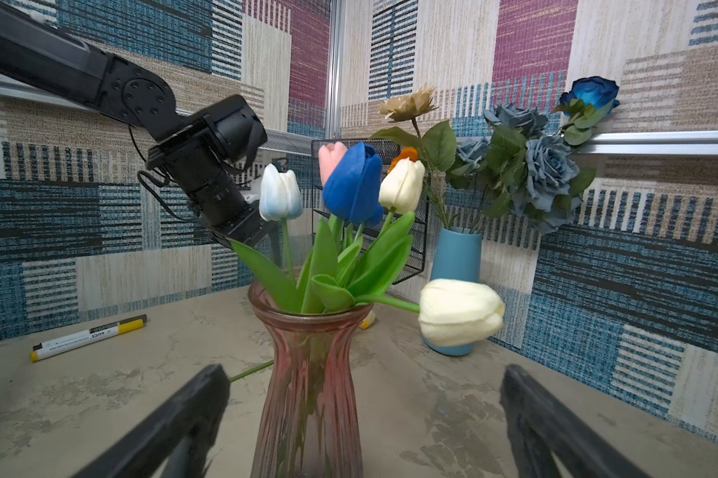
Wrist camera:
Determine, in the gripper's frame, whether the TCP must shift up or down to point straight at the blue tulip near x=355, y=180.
Up.
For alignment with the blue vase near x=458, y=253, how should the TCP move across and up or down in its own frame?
Right: 17.3 cm, down: 18.3 cm.
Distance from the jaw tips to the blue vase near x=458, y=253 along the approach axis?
36.1 cm.
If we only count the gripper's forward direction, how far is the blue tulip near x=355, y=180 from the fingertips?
8.7 cm.
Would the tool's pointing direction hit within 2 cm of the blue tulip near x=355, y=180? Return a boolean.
False
